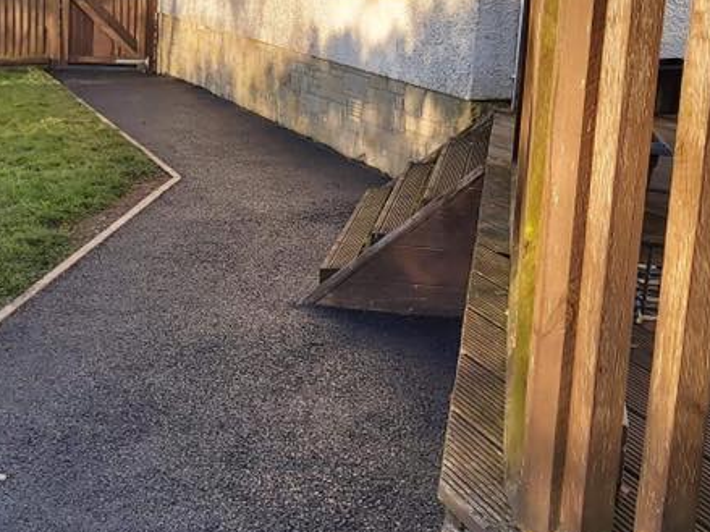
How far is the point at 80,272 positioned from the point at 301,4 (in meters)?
4.31

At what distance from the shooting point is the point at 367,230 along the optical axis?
5.96m

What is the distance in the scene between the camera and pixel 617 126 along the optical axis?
5.21 ft

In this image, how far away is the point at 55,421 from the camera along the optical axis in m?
3.99

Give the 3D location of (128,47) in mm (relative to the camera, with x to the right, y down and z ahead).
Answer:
(-3209, -3107, 15199)

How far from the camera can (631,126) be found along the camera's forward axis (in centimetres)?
159

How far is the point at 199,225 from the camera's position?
6749mm

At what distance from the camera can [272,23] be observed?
9970 millimetres

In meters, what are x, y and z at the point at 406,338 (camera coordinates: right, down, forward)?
(0.22, 0.32, 5.01)

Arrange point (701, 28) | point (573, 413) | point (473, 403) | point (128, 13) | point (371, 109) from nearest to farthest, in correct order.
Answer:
point (701, 28), point (573, 413), point (473, 403), point (371, 109), point (128, 13)

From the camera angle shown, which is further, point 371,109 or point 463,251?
point 371,109

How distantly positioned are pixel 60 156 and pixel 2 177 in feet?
2.95

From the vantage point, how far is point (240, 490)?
141 inches

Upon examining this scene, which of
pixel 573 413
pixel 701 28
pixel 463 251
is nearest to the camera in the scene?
pixel 701 28

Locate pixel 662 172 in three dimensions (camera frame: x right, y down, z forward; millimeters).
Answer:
(1171, -370, 4432)

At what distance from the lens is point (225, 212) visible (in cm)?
707

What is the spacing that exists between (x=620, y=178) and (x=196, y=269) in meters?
4.44

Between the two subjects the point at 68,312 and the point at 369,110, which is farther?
the point at 369,110

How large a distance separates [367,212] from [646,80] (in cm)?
479

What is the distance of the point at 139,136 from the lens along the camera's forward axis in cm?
972

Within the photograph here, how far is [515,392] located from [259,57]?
8876 mm

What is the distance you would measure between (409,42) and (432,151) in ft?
2.54

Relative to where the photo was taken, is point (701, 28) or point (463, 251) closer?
point (701, 28)
